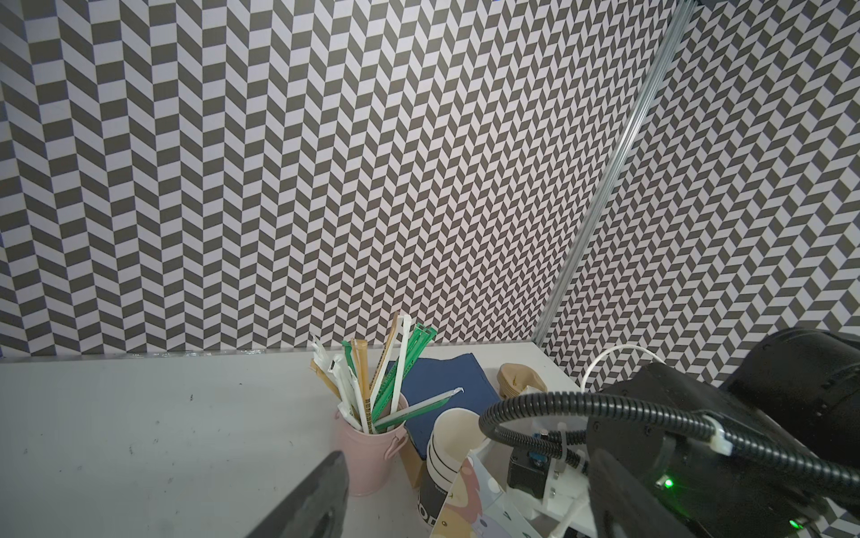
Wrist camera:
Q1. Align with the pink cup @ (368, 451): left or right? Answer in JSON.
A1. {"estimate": "left"}

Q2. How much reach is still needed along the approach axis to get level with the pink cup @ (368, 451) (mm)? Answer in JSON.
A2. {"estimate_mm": 201}

